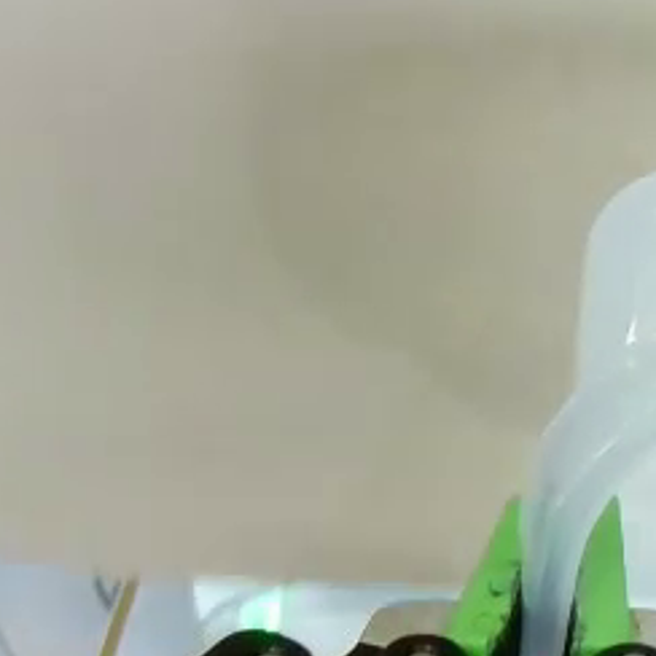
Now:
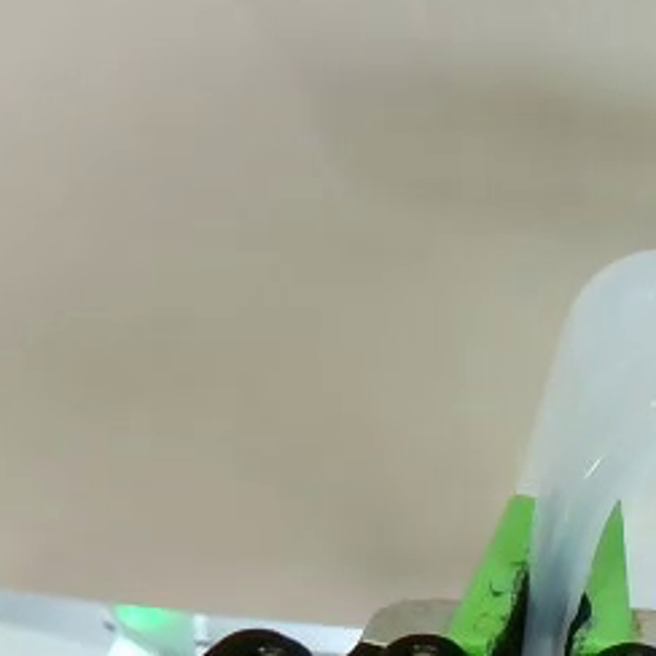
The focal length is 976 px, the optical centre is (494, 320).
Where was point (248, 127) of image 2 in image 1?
out of view
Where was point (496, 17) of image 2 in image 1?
out of view
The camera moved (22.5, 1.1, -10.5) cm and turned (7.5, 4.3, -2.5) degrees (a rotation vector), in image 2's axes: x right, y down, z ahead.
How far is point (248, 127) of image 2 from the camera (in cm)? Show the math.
Match in image 1: out of view, so can't triangulate
Depth by eye ≈ 37.1 cm
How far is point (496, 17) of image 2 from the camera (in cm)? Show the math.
Match in image 1: out of view, so can't triangulate
Depth by eye ≈ 36.3 cm
